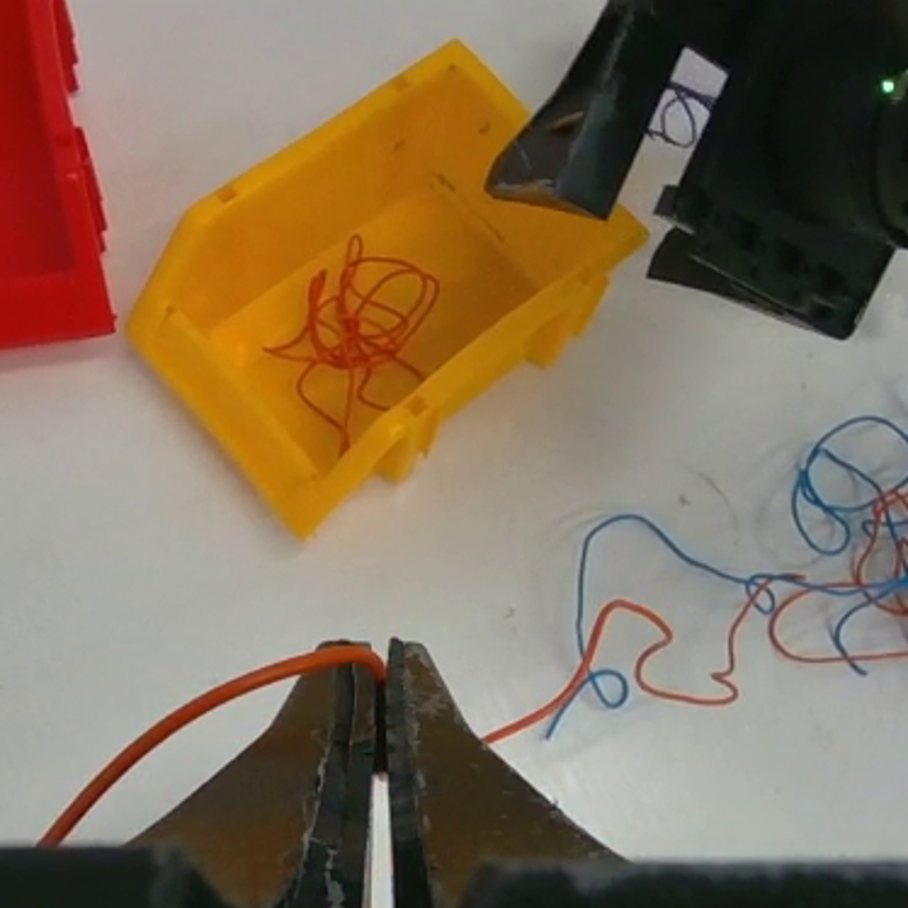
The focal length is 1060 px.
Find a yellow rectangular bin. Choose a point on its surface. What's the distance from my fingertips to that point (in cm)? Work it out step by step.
Where the fingertips would meet: at (384, 669), depth ≈ 14.9 cm
Yellow rectangular bin: at (355, 290), depth ≈ 48.0 cm
Forward = object depth - fingertip depth = 48.0 - 14.9 = 33.1 cm
Right of the fingertips ≈ -1.7 cm
Down from the fingertips ≈ -13.1 cm
Distance = √(forward² + right² + down²) = √(33.1² + (-1.7)² + (-13.1)²) = 35.6 cm
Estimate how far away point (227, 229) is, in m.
0.42
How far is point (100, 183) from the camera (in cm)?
49.1
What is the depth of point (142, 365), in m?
0.47
